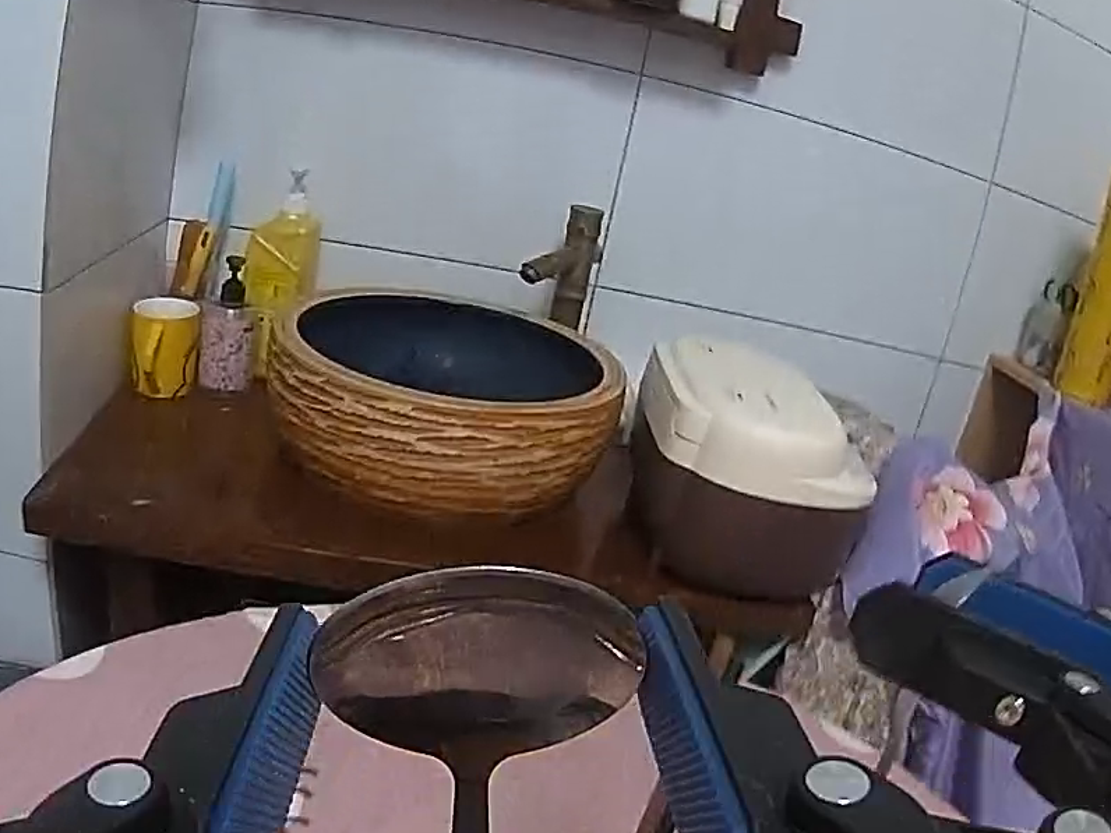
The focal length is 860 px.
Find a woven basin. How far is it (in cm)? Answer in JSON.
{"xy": [427, 406], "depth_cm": 74.9}
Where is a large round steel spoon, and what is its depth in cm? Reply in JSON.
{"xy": [459, 664], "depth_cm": 10.9}
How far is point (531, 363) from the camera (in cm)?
103.5
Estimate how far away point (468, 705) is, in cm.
10.9
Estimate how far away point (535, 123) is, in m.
1.083
